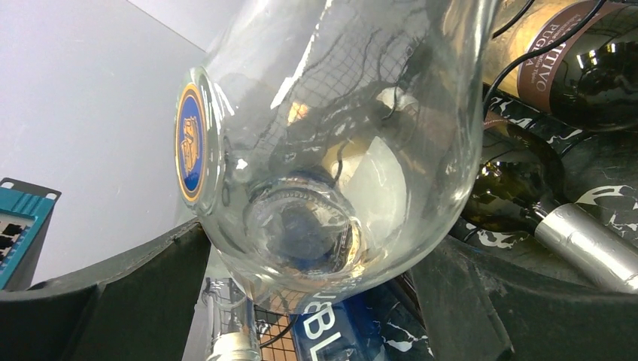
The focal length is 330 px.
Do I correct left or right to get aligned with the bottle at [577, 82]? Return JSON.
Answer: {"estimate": "right"}
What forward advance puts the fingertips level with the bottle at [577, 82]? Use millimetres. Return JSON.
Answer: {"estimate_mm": 93}
